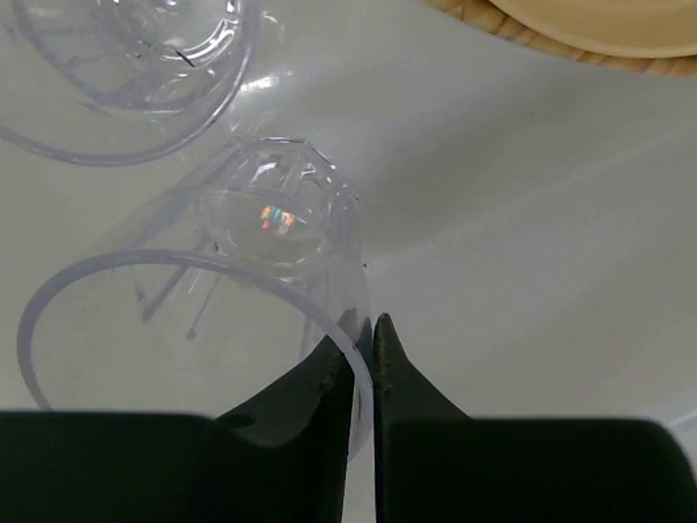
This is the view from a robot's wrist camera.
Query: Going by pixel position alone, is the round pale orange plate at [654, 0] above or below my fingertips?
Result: Above
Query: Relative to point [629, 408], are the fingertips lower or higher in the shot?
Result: Higher
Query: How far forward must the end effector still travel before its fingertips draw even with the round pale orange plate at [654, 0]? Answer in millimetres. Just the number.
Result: 104
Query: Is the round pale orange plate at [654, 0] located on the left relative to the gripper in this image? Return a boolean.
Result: False
